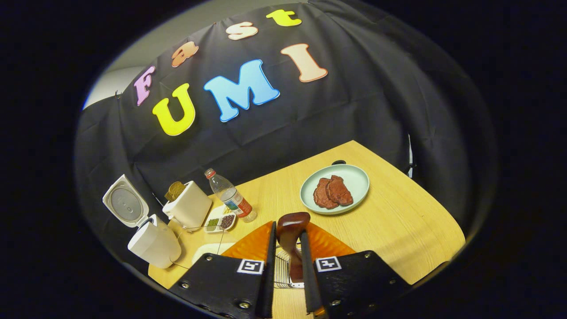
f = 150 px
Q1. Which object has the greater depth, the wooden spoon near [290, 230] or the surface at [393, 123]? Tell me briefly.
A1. I think the surface at [393, 123].

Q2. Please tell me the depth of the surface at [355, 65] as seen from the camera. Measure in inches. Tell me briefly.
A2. It's roughly 20.7 in from the lens.

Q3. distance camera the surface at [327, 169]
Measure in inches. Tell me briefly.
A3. 18.5 in.

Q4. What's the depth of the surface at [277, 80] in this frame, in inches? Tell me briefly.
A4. I'd say 24.2 in.

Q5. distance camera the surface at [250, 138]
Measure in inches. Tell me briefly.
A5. I'd say 28.9 in.

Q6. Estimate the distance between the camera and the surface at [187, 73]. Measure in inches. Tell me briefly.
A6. Maybe 21.7 in.

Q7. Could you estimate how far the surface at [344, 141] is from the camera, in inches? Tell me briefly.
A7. I'd say 28.6 in.

